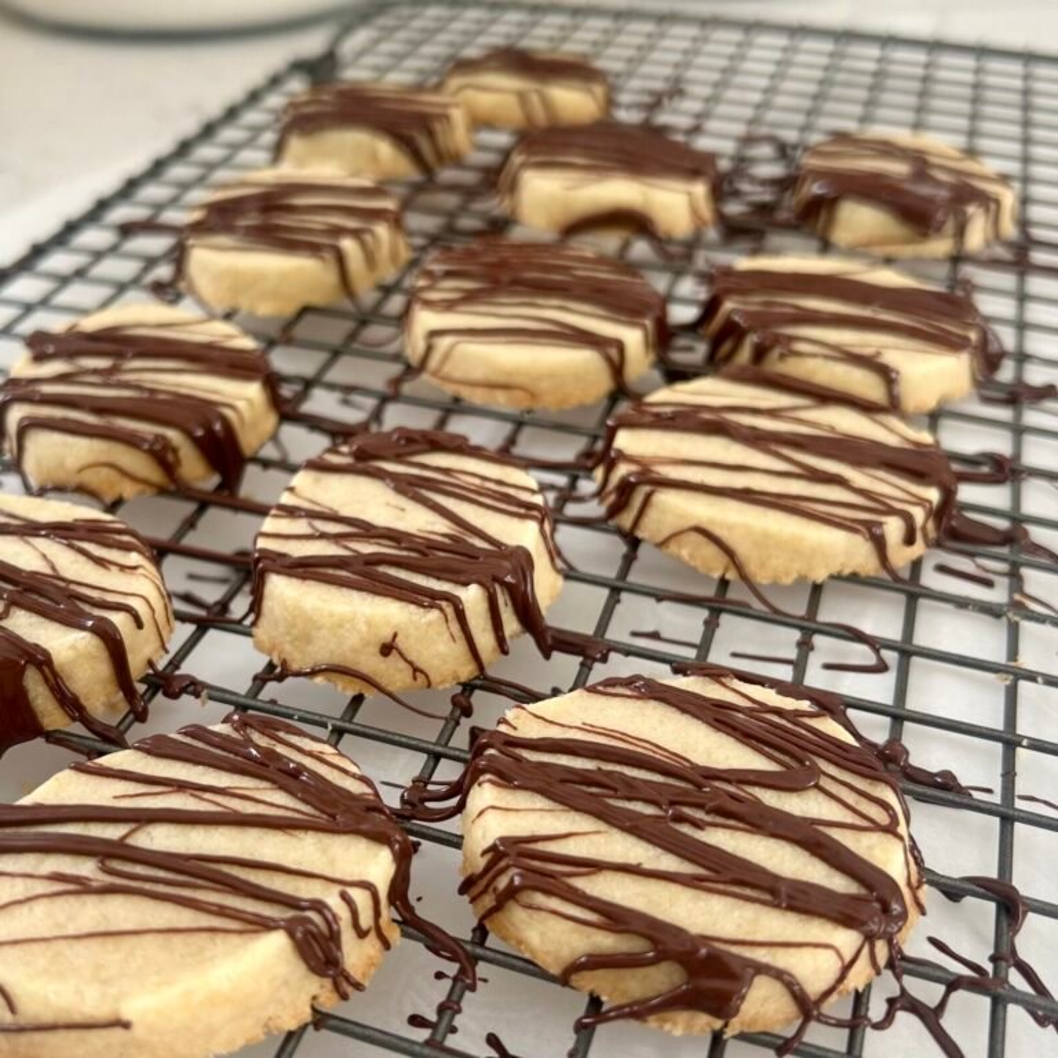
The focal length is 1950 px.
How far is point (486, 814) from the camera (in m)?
0.236
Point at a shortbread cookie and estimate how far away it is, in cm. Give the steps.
Position in the image: (686, 847)
Edge pixels: (413, 794), (918, 897)
Size in the image = √((918 - 413)² + (897 - 794)²) = 515 px
Real size ≈ 6.1 cm
Distance from the camera = focal length × real size / size in the image = 1950 × 6.1 / 515 = 23.1 cm
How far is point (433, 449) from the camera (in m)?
0.295
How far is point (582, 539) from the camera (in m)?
0.304
